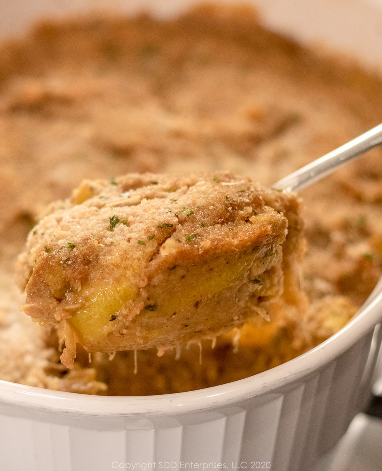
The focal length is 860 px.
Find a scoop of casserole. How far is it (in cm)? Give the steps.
Position in the image: (160, 260)
Opposite edges: (19, 283), (299, 236)
Apparent span = √((299 - 19)² + (283 - 236)²) = 284 px
Physical span ≈ 9.0 cm
Distance = focal length × physical span / apparent span = 860 × 9.0 / 284 = 27.3 cm
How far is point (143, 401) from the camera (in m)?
0.258
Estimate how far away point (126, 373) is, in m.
0.335
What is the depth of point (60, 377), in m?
0.322
